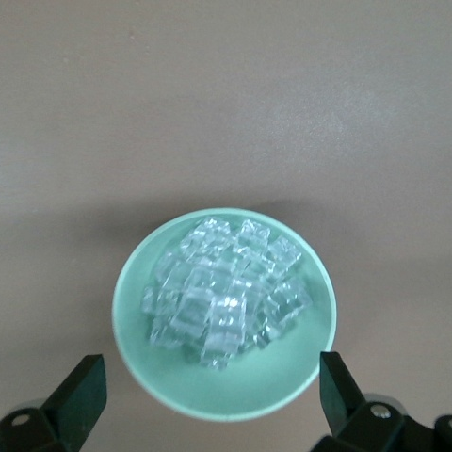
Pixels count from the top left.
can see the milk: no
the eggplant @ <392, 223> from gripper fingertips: can't see any eggplant
the ice @ <221, 292> fingertip range: 9.5 cm
pale green bowl pixel: <216, 401>
